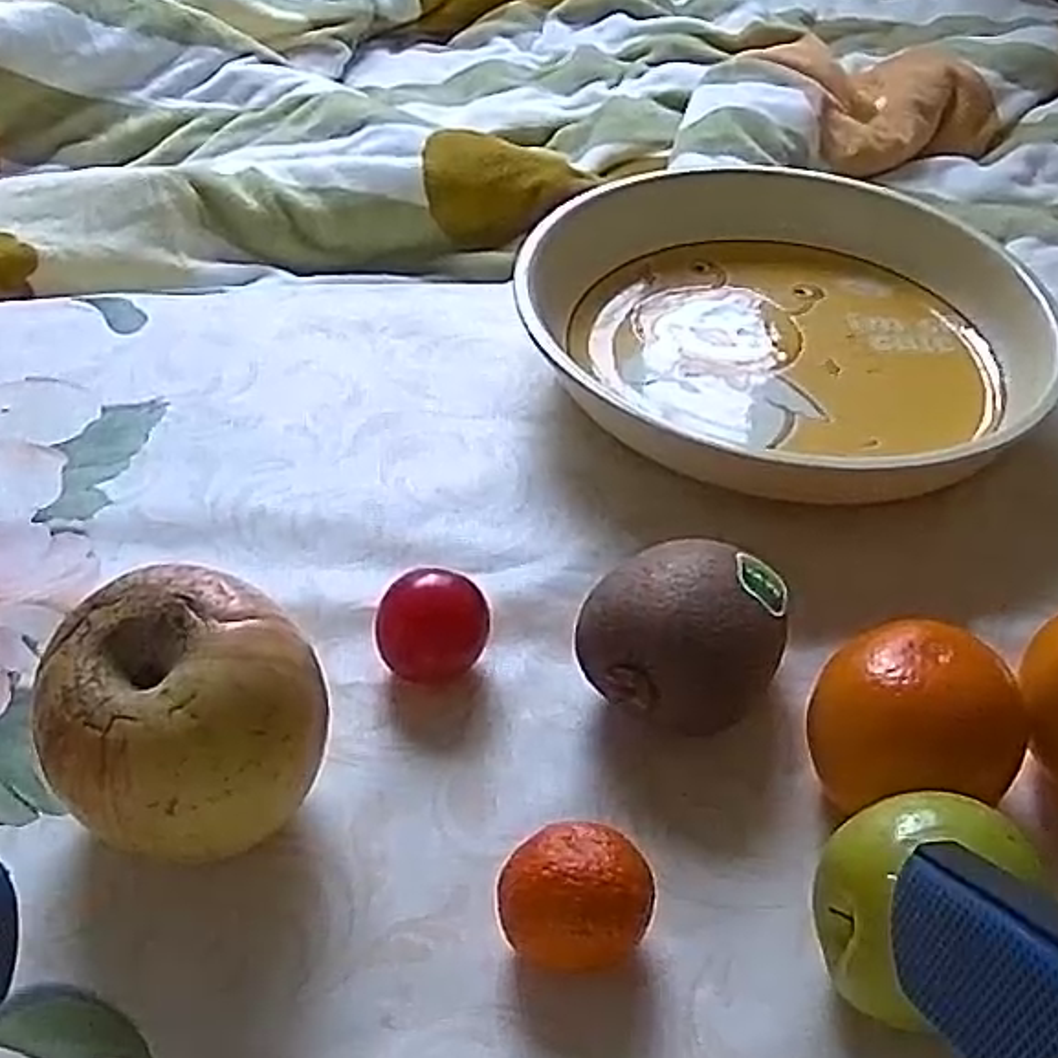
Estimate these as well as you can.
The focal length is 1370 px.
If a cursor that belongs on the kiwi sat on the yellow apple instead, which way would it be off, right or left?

left

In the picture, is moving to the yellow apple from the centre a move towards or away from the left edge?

towards

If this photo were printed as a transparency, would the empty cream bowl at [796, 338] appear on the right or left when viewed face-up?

right

